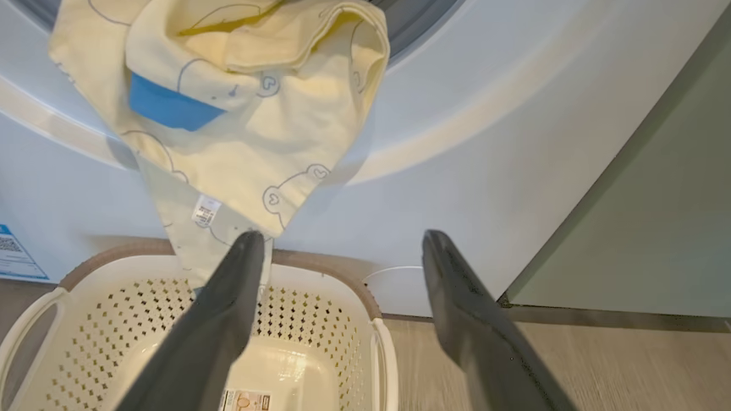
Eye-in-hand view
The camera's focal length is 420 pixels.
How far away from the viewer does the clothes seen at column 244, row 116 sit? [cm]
27.6 cm.
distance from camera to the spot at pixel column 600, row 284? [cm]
That's 45.7 cm.
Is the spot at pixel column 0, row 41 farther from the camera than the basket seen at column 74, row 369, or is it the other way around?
Looks like the basket seen at column 74, row 369.
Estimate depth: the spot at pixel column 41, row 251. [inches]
Around 16.5 in.
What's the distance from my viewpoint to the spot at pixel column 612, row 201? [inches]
The depth is 13.9 in.
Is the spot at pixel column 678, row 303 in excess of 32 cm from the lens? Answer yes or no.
yes
